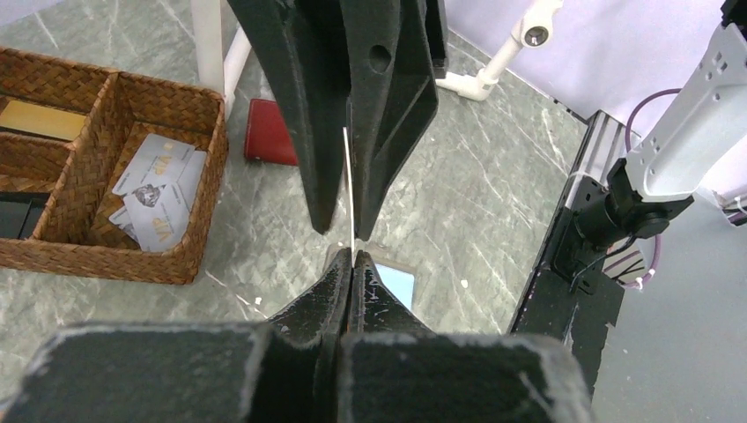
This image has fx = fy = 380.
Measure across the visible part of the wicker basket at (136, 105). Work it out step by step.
Actual span ~ 20.3 cm
Edge pixels: (94, 276), (116, 71)
Span in pixels = sqrt((116 - 94)**2 + (276 - 71)**2) = 206 px
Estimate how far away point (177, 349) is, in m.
0.033
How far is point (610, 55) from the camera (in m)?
0.647
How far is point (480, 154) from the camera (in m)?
0.577
